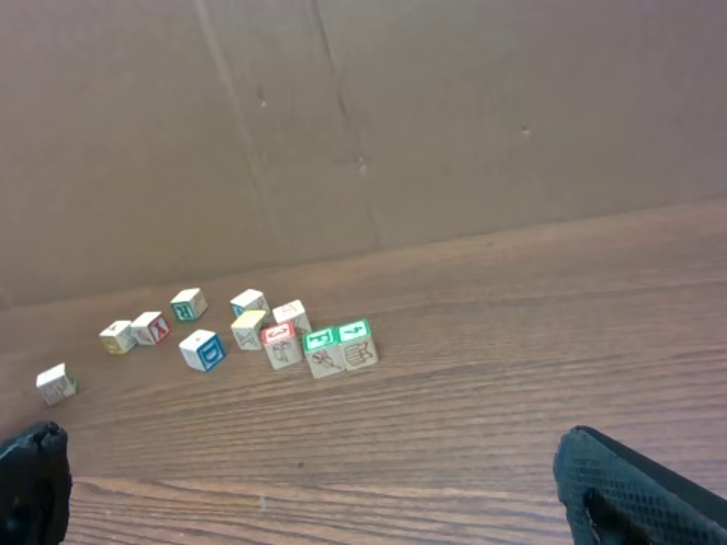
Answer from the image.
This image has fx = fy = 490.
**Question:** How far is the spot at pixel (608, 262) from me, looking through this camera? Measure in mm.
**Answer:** 486 millimeters

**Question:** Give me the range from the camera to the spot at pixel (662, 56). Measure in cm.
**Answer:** 49.6 centimeters

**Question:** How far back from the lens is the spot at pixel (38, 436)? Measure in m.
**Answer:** 0.078 meters

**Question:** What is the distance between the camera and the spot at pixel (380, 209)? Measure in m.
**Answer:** 0.634 meters

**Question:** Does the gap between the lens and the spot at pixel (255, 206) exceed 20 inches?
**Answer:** Yes

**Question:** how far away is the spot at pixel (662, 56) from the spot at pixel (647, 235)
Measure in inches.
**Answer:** 6.8 inches

